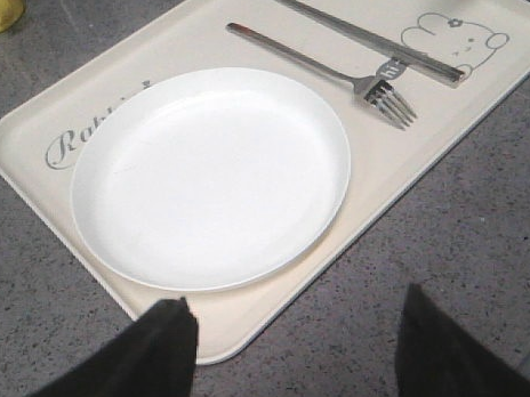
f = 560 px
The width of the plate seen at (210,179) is 18.0 cm.
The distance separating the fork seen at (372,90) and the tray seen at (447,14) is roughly 12.0 cm.
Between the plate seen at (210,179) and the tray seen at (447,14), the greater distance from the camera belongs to the tray.
